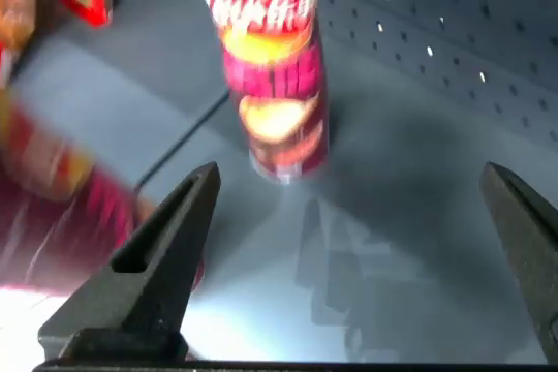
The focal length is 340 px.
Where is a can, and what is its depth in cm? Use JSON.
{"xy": [269, 36], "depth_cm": 13.8}
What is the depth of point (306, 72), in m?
0.17
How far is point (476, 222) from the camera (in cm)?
26.0
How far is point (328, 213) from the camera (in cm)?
26.2
